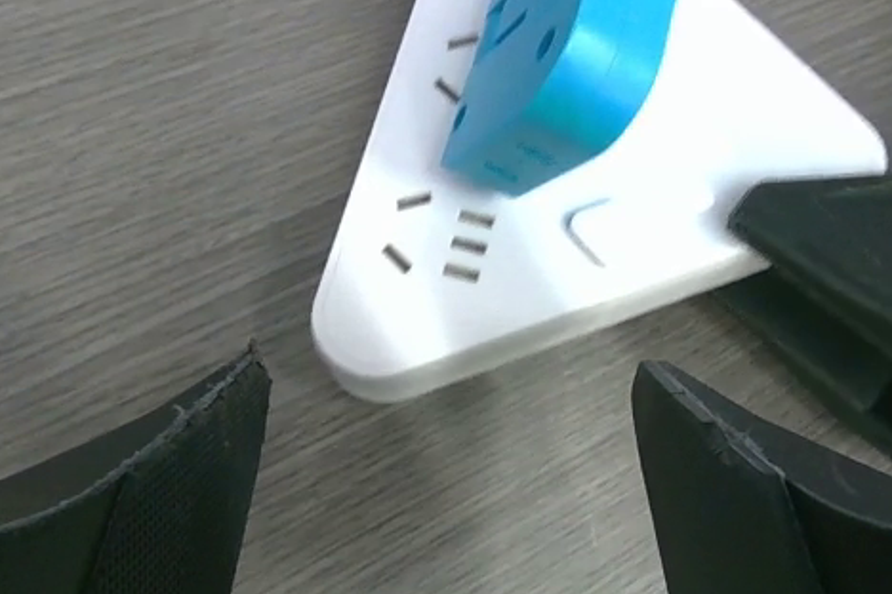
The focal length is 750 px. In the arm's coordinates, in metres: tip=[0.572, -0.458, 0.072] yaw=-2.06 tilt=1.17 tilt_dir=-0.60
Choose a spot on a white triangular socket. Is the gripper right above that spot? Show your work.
White triangular socket: pixel (454, 280)
Where the gripper would land: (430, 393)
Error right in the image ≈ -0.001 m
Error up in the image ≈ 0.020 m
Image right, in the arm's axes = (cos(yaw), sin(yaw)) = (cos(-2.06), sin(-2.06)) = (-0.470, -0.883)
Image up, in the arm's axes = (-sin(yaw), cos(yaw)) = (0.883, -0.470)
Move = error right · image right + error up · image up = -0.001 · (-0.470, -0.883) + 0.020 · (0.883, -0.470) = (0.018, -0.009) m
New position = tip + move = (0.572, -0.458) + (0.018, -0.009) = (0.590, -0.467) m
Length of the move = √(0.018² + (-0.009)²) = 0.02012 m
Lined up (within 0.02 m)? 0.02012 ≥ 0.02, so no
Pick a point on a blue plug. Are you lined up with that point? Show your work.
Blue plug: pixel (572, 42)
Where the gripper would land: (430, 393)
Error right in the image ≈ 0.003 m
Error up in the image ≈ 0.041 m
Image right, in the arm's axes = (cos(yaw), sin(yaw)) = (cos(-2.06), sin(-2.06)) = (-0.470, -0.883)
Image up, in the arm's axes = (-sin(yaw), cos(yaw)) = (0.883, -0.470)
Move = error right · image right + error up · image up = 0.003 · (-0.470, -0.883) + 0.041 · (0.883, -0.470) = (0.035, -0.022) m
New position = tip + move = (0.572, -0.458) + (0.035, -0.022) = (0.607, -0.480) m
Length of the move = √(0.035² + (-0.022)²) = 0.041 m
Lined up (within 0.02 m)? 0.041 ≥ 0.02, so no
